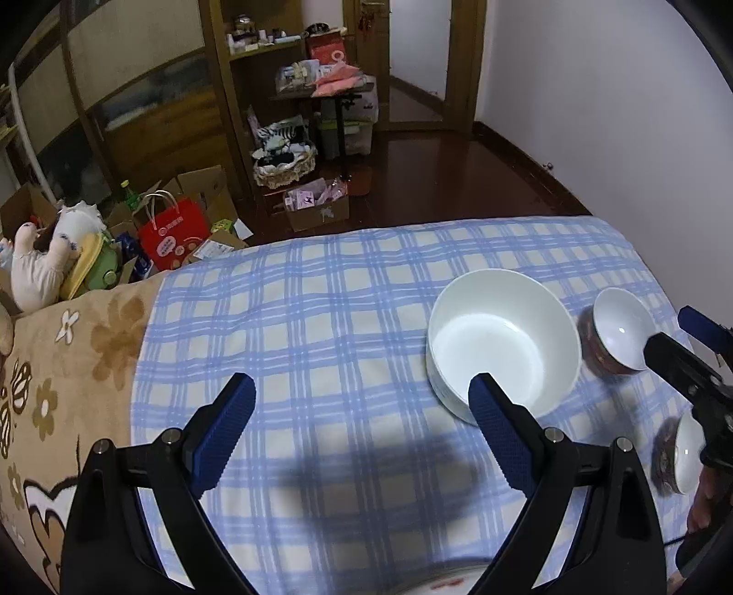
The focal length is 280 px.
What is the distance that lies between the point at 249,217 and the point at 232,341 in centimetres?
97.7

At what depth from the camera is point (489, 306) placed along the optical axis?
0.282 metres

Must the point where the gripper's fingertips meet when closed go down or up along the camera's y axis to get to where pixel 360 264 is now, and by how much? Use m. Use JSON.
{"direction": "up", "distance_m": 0.074}

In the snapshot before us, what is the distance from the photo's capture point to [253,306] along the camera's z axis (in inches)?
12.43

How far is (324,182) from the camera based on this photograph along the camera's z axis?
3.425ft

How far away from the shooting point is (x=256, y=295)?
0.323m

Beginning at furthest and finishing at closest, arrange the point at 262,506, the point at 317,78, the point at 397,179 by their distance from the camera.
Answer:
the point at 397,179 → the point at 317,78 → the point at 262,506

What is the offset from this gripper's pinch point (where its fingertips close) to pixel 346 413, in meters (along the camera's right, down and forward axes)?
(-0.014, 0.070, 0.110)

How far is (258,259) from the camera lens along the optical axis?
14.21 inches

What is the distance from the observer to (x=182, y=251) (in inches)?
31.54

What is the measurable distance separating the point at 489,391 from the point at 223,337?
0.289m

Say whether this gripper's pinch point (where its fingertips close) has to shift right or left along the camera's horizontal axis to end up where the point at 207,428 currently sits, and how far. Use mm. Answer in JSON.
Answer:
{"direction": "left", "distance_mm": 46}

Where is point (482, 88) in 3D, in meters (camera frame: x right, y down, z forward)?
(0.860, -1.501, 1.462)

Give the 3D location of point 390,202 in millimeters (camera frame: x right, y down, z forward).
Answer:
(120, -412, 1173)

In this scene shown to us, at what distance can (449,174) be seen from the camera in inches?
53.43

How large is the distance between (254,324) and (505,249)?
334mm

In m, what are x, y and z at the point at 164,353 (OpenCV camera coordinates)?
(-0.242, 0.068, 0.279)

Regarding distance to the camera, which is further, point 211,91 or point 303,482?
point 211,91

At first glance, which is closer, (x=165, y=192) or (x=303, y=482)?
(x=303, y=482)

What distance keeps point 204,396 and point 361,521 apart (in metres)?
0.198

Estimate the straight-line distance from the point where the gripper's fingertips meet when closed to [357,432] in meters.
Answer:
0.131

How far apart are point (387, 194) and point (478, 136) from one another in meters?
1.177

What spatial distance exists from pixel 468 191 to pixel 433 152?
0.454 metres

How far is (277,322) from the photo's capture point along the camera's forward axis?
300mm

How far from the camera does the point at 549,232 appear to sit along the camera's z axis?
0.370m

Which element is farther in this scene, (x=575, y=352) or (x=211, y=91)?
(x=211, y=91)

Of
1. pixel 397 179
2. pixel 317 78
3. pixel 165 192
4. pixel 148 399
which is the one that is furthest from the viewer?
pixel 397 179
